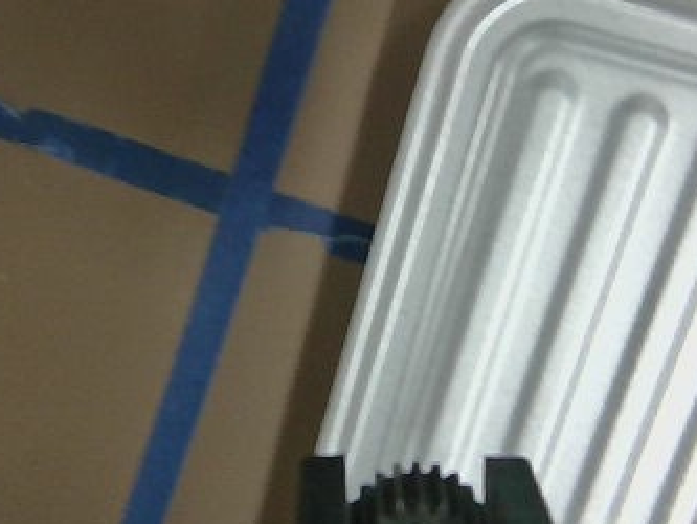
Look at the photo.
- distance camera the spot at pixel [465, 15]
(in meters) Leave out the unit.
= 0.201
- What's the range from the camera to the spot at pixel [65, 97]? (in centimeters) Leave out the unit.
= 21.3
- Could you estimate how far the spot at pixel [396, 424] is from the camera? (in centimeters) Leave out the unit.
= 23.7
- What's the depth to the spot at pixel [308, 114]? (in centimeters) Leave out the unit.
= 21.3
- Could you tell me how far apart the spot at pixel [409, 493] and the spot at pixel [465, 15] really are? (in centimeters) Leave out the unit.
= 10.3
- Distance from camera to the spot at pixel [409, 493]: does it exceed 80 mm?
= Yes
